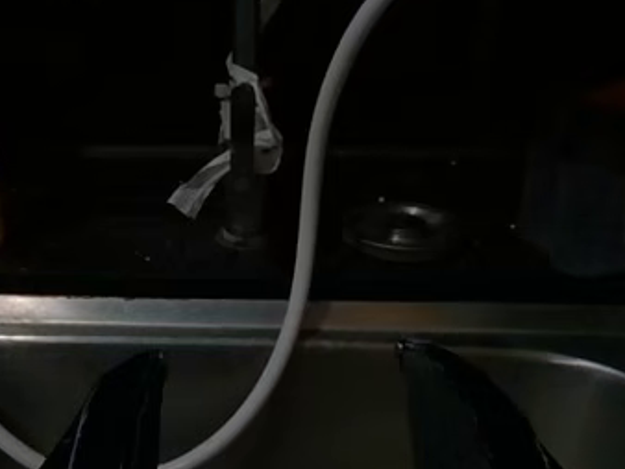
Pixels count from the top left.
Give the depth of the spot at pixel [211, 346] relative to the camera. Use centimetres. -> 44.0 centimetres
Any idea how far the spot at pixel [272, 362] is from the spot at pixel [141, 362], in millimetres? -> 341 millimetres
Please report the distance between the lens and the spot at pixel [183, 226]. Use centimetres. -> 50.1 centimetres
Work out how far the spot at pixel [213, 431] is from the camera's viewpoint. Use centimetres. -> 45.6 centimetres
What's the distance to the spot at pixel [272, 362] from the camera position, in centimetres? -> 43.0 centimetres
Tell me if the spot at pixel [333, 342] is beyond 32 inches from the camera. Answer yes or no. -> no
